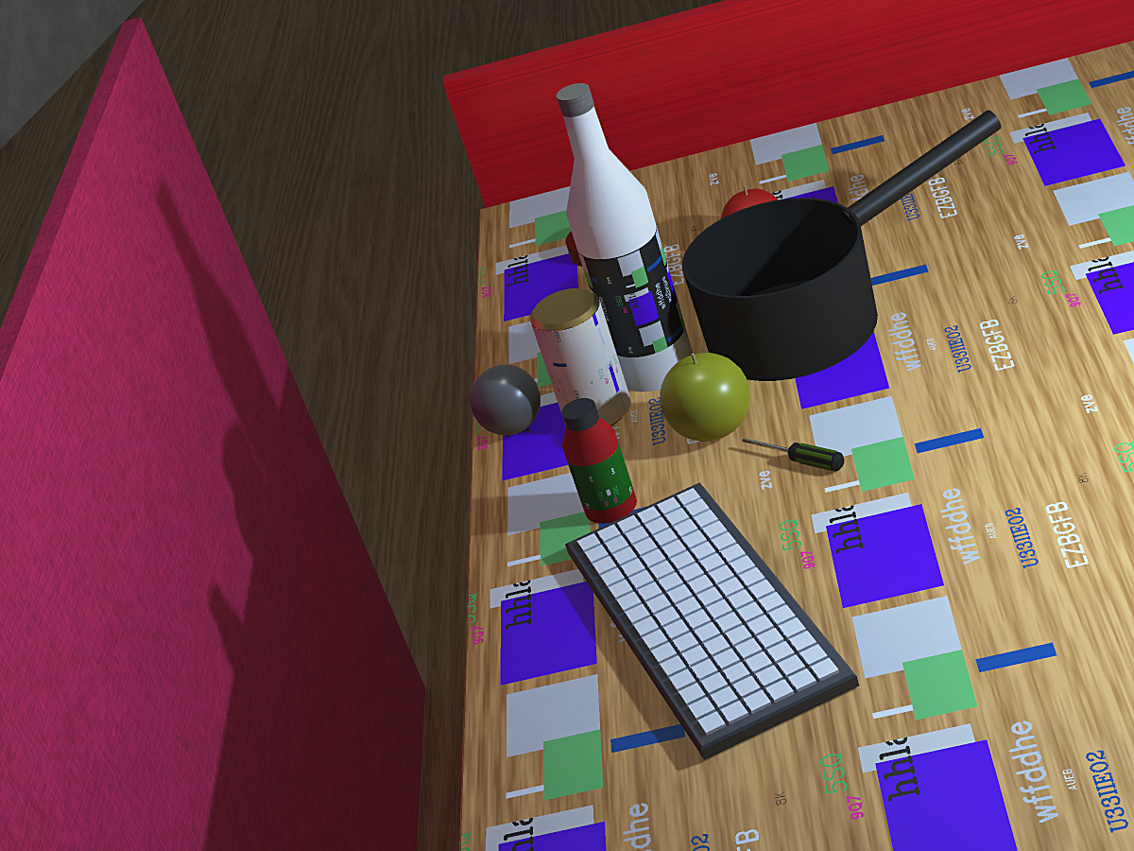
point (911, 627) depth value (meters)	1.6
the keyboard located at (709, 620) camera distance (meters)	1.6
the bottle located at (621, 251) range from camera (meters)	1.8
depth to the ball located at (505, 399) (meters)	1.9
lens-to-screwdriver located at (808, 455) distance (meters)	1.7
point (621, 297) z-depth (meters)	1.9
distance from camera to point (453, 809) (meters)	2.5
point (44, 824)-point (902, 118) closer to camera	point (44, 824)
